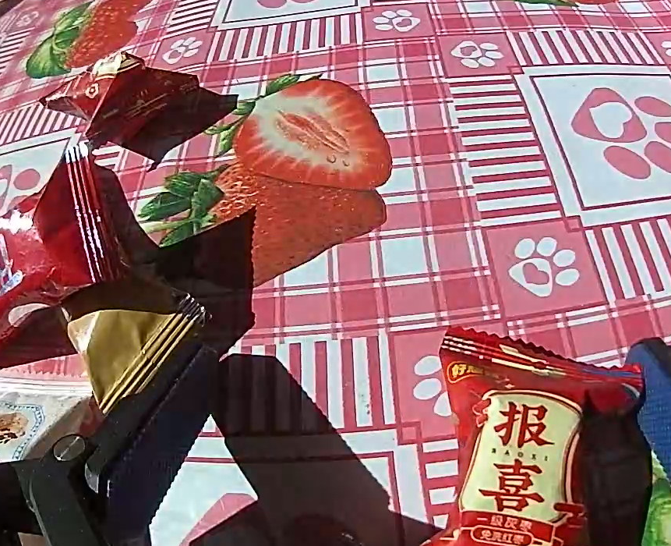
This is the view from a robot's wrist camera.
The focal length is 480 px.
- Let me know the depth of the red date snack packet located at (517,464). (in centimetres) Roughly is fine.
- 8cm
- Let me know the depth of the spot at pixel (565,396). (in centimetres) Roughly is fine.
- 9cm
- Let me know the depth of the spot at pixel (578,74). (in centimetres) Roughly is fine.
- 16cm
- Let me know the depth of the spot at pixel (539,418). (in centimetres) Roughly is fine.
- 9cm
- Let me know the depth of the spot at pixel (521,500). (in centimetres) Roughly is fine.
- 8cm
- Let me know the depth of the spot at pixel (295,498). (in centimetres) Roughly is fine.
- 11cm
- Is the distance from the camera to the spot at pixel (253,356) greater than the distance to the spot at pixel (646,15)? Yes or no?
- no
- Taking depth into account, what's the distance between the red date snack packet located at (517,464) and the spot at pixel (295,498) in centimetres? Roughly is fine.
- 6cm
